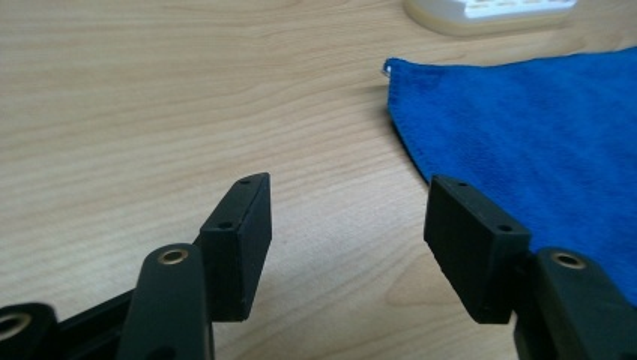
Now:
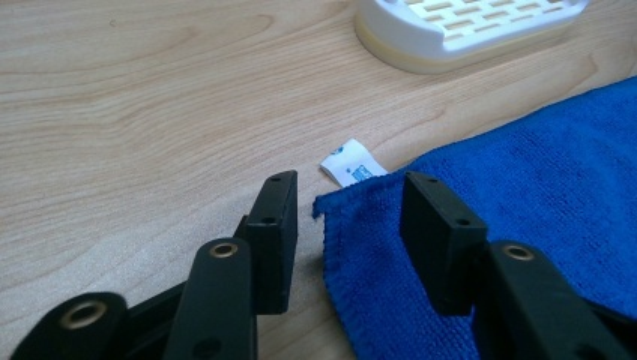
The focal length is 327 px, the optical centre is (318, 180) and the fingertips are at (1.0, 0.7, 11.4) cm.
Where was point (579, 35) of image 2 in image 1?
[573, 26]
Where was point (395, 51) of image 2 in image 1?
[430, 16]
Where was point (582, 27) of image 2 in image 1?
[576, 21]
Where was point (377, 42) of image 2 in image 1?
[418, 11]
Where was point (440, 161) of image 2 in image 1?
[461, 73]
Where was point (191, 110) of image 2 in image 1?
[302, 36]
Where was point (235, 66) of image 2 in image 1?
[326, 19]
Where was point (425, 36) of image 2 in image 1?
[452, 4]
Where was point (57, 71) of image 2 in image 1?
[224, 12]
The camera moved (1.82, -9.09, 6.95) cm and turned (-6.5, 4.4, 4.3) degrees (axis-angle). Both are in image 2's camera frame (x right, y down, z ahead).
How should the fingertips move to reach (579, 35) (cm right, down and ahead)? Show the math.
Same point in image 1: (573, 26)
Lens distortion: small
With the camera's turn undone = (573, 26) rotated by (6.5, -4.4, -4.3) degrees = (536, -30)
Disparity in y = -30 - 35 = -65 px
Pixels from centre = -30 - 180 = -210 px
Depth = (focal length * move down - pixels from centre * move ahead) / disparity = (327 * (-9.09) - (-210) * 6.95) / (-65) = (-2972.43 - (-1459.5)) / (-65) = -1512.93 / (-65) = 23.3 cm
Right of the camera = (x - centre x) * depth / focal length = (579 - 318) * 23.3 / 327 = 18.6 cm
Down from the camera = (y - centre y) * depth / focal length = (35 - 180) * 23.3 / 327 = -10.3 cm
From the fingertips = (right, down, depth) - fingertips = (18.6, -10.3, 23.3) - (1.0, 0.7, 11.4) = (17.6, -11.0, 11.9) cm
Would the fingertips close on that exact spot? no
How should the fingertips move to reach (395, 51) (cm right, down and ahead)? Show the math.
Same point in image 1: (430, 16)
Lens distortion: small
With the camera's turn undone = (430, 16) rotated by (6.5, -4.4, -4.3) degrees = (395, -37)
Disparity in y = -37 - 51 = -88 px
Pixels from centre = -37 - 180 = -217 px
Depth = (focal length * move down - pixels from centre * move ahead) / disparity = (327 * (-9.09) - (-217) * 6.95) / (-88) = (-2972.43 - (-1508.15)) / (-88) = -1464.28 / (-88) = 16.6 cm
Right of the camera = (x - centre x) * depth / focal length = (395 - 318) * 16.6 / 327 = 3.9 cm
Down from the camera = (y - centre y) * depth / focal length = (51 - 180) * 16.6 / 327 = -6.5 cm
From the fingertips = (right, down, depth) - fingertips = (3.9, -6.5, 16.6) - (1.0, 0.7, 11.4) = (2.9, -7.2, 5.2) cm
Would the fingertips close on that exact spot? no
